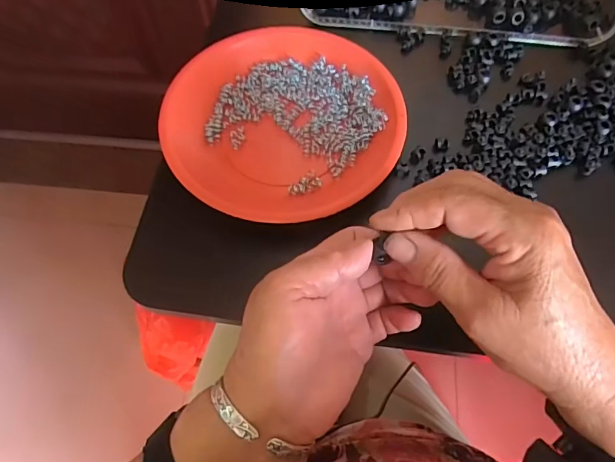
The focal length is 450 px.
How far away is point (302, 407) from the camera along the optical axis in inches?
8.80

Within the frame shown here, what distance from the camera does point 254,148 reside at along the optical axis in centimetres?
37.7

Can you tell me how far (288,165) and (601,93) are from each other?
0.282 m

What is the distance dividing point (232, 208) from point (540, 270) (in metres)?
0.217

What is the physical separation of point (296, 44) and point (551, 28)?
0.256 m

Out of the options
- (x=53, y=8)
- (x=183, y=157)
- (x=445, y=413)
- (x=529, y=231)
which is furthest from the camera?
(x=53, y=8)

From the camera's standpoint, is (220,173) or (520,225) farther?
(220,173)

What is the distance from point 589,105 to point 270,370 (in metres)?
0.362

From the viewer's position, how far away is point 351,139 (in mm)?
375

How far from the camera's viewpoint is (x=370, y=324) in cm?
28.2

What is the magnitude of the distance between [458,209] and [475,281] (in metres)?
0.035

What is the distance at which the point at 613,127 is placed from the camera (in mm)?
377

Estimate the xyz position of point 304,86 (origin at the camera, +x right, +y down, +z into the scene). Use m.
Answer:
(-0.002, -0.129, 0.400)

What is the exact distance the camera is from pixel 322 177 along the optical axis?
36.4 cm

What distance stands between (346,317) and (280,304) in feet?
0.197

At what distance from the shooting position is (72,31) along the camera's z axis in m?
0.963

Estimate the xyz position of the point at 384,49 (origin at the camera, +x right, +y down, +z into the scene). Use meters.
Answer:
(0.076, -0.179, 0.442)

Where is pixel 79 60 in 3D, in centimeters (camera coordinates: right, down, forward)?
(-53.3, -39.8, 104.9)

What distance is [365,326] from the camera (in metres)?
0.275

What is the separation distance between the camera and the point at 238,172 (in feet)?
1.189

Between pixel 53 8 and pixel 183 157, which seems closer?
pixel 183 157

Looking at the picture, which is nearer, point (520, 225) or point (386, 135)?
point (520, 225)

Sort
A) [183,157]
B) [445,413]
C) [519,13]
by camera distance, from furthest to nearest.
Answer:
1. [445,413]
2. [519,13]
3. [183,157]
